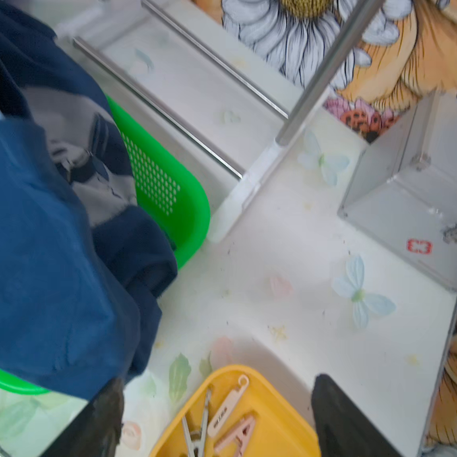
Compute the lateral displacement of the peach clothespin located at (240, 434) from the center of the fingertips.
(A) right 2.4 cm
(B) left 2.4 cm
(A)
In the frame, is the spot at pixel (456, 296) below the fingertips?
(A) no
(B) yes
(A)
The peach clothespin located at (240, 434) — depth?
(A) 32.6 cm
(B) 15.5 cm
(A)
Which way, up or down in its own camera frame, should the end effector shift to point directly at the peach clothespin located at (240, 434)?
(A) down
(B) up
(A)
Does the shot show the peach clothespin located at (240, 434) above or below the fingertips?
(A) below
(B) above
(A)
